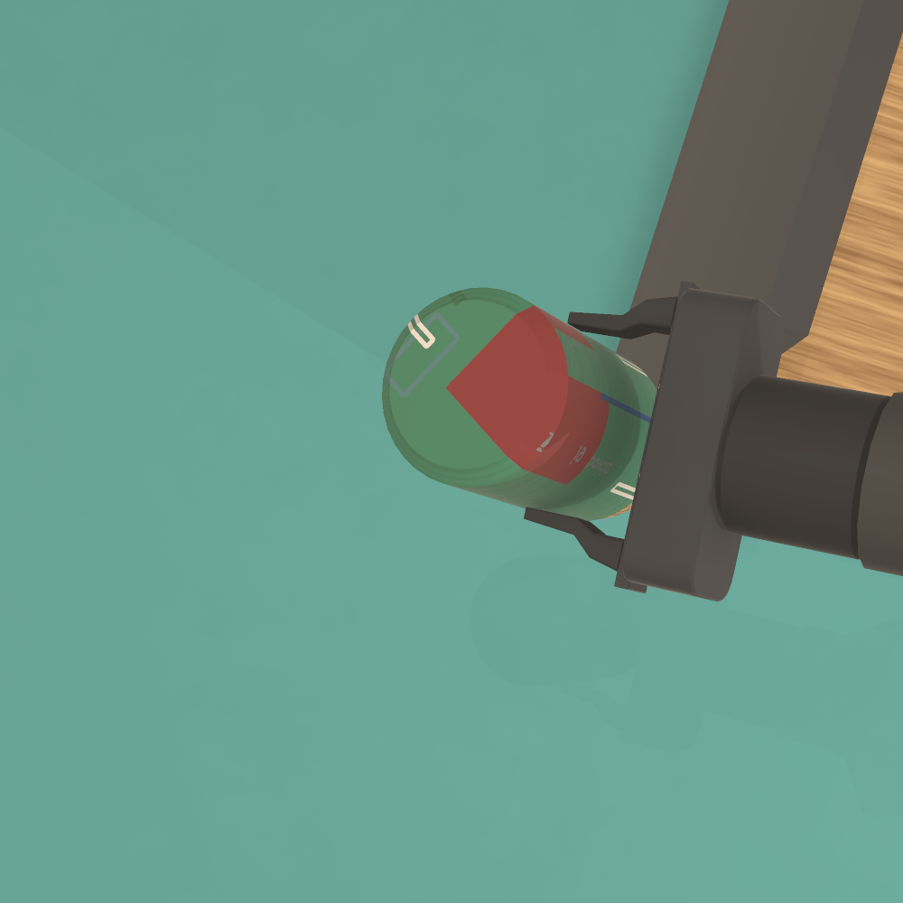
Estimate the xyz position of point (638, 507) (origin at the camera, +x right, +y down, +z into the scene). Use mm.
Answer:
(69, 21, 691)

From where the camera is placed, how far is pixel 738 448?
2.215ft

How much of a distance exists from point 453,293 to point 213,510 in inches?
39.96

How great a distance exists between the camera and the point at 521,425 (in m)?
0.665

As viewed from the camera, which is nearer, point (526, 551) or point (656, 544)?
point (656, 544)

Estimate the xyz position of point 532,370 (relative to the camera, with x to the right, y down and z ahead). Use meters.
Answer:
(0.029, -0.029, 0.666)

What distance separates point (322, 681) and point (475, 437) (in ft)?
3.350

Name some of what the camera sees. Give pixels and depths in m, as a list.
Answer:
- jar (517, 405): 0.667 m

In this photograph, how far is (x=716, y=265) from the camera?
1.043 meters

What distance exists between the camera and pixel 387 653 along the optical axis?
1667mm

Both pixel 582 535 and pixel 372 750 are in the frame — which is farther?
pixel 372 750

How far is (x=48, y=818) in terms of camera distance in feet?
5.407

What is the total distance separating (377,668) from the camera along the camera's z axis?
5.463 ft

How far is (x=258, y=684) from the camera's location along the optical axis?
1662mm

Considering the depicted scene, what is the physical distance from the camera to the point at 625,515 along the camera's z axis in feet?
5.517

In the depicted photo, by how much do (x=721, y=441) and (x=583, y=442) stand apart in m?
0.051

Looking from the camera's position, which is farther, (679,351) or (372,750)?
(372,750)

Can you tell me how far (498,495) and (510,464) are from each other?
3.3 centimetres
